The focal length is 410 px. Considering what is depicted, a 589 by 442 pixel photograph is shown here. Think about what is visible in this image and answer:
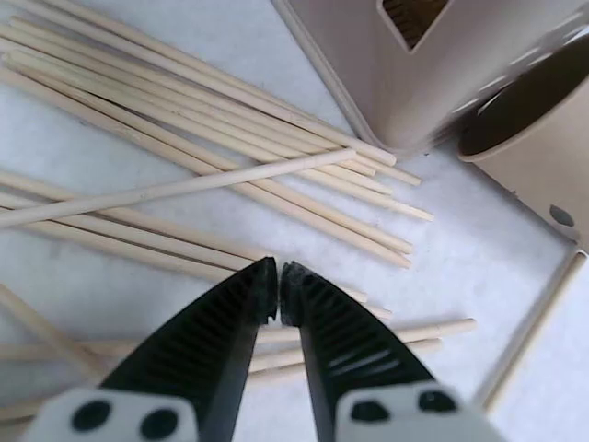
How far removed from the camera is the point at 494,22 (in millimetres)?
121

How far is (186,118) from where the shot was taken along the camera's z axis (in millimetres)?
183

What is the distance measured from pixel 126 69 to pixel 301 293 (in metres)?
0.13

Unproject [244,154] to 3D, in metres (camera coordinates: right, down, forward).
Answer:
(-0.026, -0.030, 0.186)

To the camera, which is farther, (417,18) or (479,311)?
(479,311)

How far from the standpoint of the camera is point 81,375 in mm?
151

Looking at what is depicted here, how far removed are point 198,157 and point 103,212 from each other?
44 mm

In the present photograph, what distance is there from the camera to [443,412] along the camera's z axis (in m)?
0.07

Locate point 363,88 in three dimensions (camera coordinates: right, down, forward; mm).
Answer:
(27, -59, 186)

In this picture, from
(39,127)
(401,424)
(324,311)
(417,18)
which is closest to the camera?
(401,424)

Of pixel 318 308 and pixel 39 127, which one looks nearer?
pixel 318 308

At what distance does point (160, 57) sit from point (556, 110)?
0.16 m

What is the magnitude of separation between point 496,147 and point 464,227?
1.81 inches

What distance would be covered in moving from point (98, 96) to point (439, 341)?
0.18 m

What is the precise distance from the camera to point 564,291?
205mm

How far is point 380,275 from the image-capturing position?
18.8 centimetres

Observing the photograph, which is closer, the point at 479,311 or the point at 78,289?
the point at 78,289

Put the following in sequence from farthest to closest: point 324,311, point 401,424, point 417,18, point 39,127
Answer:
point 39,127 > point 417,18 > point 324,311 > point 401,424

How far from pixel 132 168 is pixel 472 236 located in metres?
0.16

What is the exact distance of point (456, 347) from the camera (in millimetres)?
187

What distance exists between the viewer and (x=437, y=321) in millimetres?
188

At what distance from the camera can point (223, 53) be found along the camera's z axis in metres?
0.20

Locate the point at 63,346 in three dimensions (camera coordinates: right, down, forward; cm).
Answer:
(-8.7, 4.5, 15.1)
